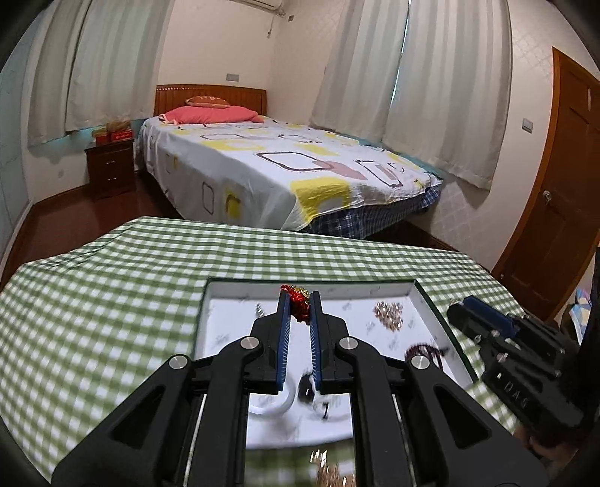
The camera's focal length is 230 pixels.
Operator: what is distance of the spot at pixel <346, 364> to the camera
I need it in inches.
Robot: 2.6 in
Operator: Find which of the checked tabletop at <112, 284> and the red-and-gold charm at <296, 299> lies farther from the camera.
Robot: the checked tabletop
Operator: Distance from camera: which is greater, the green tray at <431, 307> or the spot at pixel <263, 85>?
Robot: the spot at pixel <263, 85>
